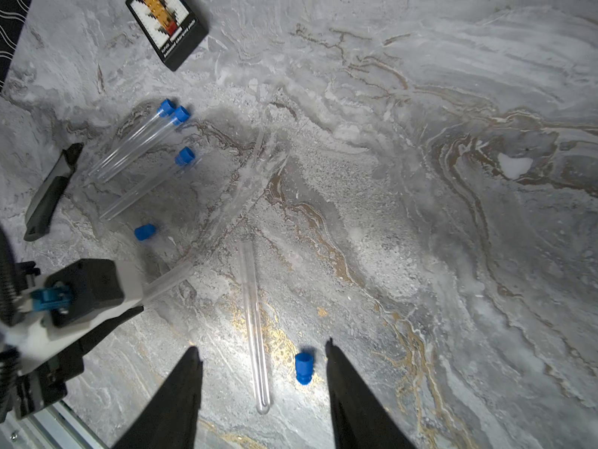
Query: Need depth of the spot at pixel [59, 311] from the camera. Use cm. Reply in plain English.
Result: Measured from the camera, the spot at pixel [59, 311] is 15.1 centimeters away.
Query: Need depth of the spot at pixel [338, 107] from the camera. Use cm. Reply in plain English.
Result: Measured from the camera, the spot at pixel [338, 107] is 25.7 centimeters away.
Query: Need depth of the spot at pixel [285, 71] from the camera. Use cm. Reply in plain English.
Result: Measured from the camera, the spot at pixel [285, 71] is 27.5 centimeters away.
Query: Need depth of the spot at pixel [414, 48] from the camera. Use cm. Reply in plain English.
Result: Measured from the camera, the spot at pixel [414, 48] is 24.8 centimeters away.
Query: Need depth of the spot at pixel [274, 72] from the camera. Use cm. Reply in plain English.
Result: Measured from the camera, the spot at pixel [274, 72] is 27.9 centimeters away.
